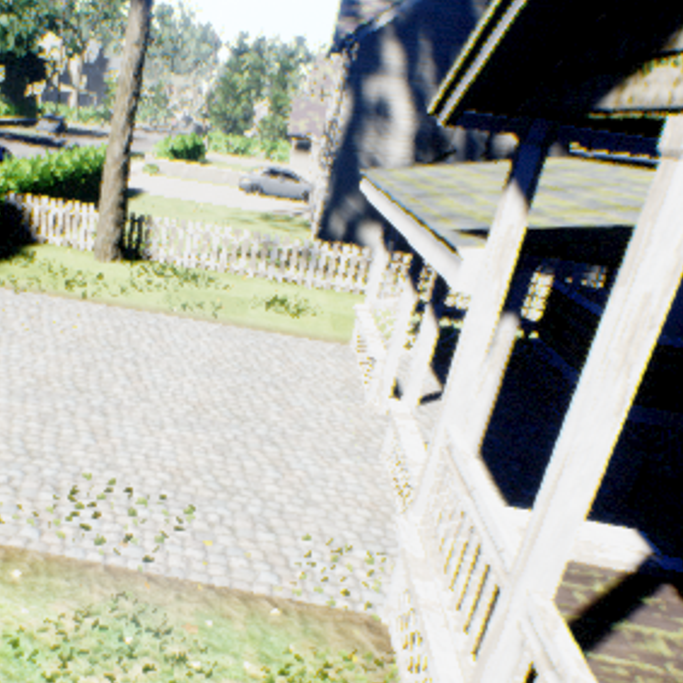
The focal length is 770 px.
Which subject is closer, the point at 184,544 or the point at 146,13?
the point at 184,544

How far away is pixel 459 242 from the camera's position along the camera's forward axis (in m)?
7.24

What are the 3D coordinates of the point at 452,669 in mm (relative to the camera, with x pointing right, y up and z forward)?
(720, -2200, 5168)

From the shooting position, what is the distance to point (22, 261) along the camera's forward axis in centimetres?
1890

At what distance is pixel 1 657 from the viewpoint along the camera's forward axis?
5521mm

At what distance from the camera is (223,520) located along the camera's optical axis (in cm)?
856

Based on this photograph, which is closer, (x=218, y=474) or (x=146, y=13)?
(x=218, y=474)

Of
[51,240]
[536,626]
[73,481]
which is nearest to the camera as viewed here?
[536,626]

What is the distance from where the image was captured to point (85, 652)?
5825 millimetres

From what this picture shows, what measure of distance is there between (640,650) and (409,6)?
23.8 meters

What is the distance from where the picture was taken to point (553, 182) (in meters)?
12.4

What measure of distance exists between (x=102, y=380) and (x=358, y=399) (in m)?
4.44

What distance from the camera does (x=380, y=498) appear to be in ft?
33.0

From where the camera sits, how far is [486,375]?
25.7 ft

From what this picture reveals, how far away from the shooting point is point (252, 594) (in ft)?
23.9

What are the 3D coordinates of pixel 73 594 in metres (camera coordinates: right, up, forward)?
(-2.44, -2.32, 6.54)

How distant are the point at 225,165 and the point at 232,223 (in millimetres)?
34458

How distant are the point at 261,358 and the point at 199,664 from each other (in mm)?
9263

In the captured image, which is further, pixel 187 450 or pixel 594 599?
pixel 187 450

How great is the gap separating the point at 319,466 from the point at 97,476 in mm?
3139

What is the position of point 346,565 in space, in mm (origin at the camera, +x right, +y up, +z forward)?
(31, -2411, 8188)

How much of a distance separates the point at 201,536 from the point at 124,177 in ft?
47.6

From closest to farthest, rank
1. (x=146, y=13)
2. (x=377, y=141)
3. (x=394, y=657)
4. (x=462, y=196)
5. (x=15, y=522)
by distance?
(x=394, y=657) → (x=15, y=522) → (x=462, y=196) → (x=146, y=13) → (x=377, y=141)
